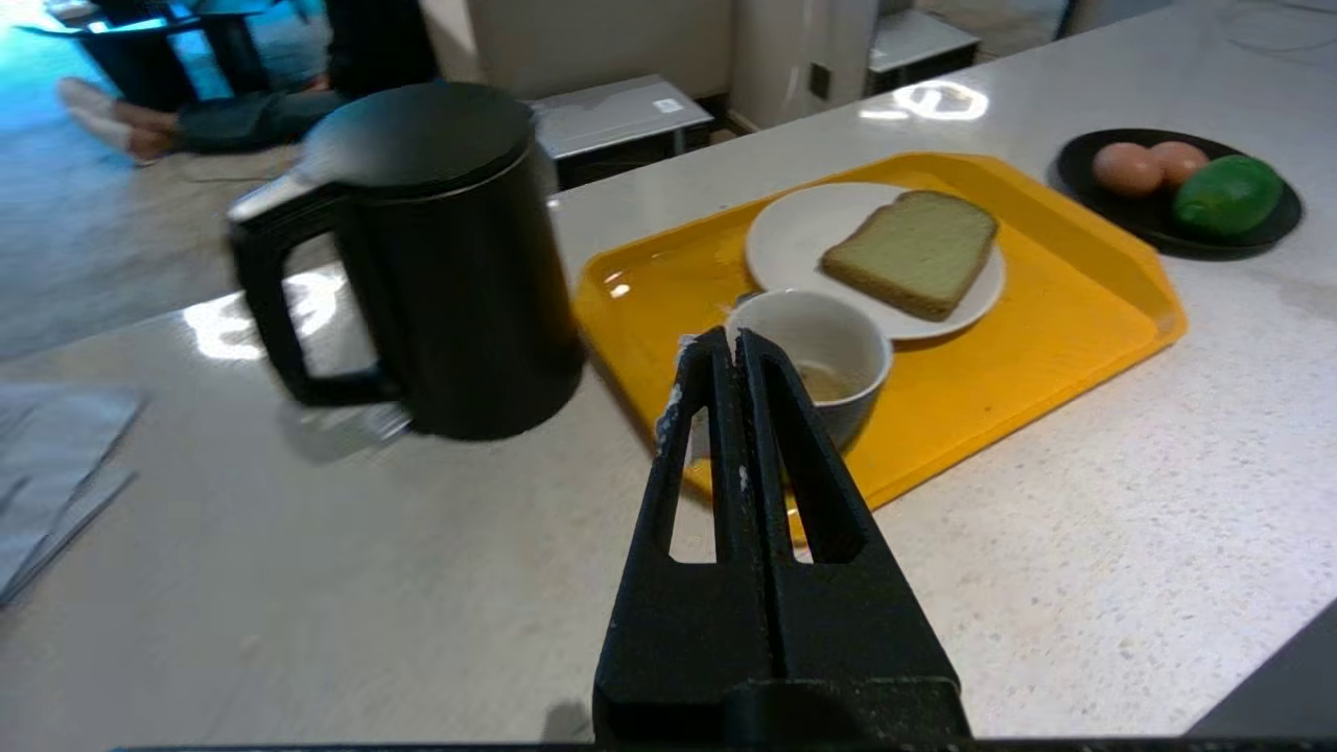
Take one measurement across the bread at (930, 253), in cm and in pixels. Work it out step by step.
Physical size: about 10.5 cm
Opposite edges: (863, 223), (977, 275)
Apparent size = sqrt((977 - 863)^2 + (275 - 223)^2) = 125 px
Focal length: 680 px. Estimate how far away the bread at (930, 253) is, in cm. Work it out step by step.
Depth = focal length * physical size / apparent size = 680 * 10.5 / 125 = 57.1 cm
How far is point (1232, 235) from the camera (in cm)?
57.2
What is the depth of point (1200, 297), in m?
0.549
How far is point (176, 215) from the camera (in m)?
2.221
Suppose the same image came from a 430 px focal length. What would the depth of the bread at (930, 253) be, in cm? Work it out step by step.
Depth = focal length * physical size / apparent size = 430 * 10.5 / 125 = 36.1 cm
